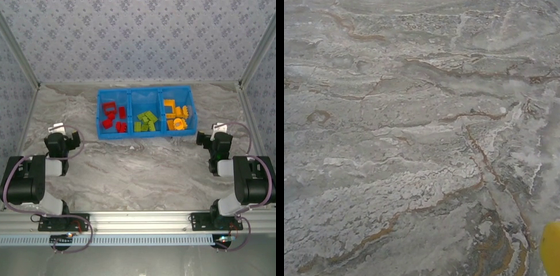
(1) Say whether the spot at pixel 459,175 is located less than 0.073 m from the camera that shot this. Return JSON.
Solution: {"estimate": false}
(2) Is the spot at pixel 334,102 more in the foreground than the spot at pixel 548,70? Return JSON.
Solution: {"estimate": true}
(3) Answer this for the image: the spot at pixel 432,260 closer to the camera than the spot at pixel 551,252? Return JSON.
Solution: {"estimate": false}
(4) Tell me the distance between the spot at pixel 551,252 and the spot at pixel 548,70. Measure in metres. Return JSON.
Solution: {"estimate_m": 0.180}
(5) camera to the spot at pixel 309,23 distance pls
Measure in metres. Return JSON.
Solution: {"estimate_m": 0.251}
(6) What is the direct line distance between the spot at pixel 309,23 and the spot at pixel 334,102 in metres? Return JSON.
Solution: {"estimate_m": 0.099}
(7) Depth reading at the spot at pixel 494,41 in metres? Return JSON.
Solution: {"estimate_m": 0.259}
(8) So how far is the spot at pixel 432,260 from the spot at pixel 459,175 in metres? Return JSON.
Solution: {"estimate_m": 0.050}
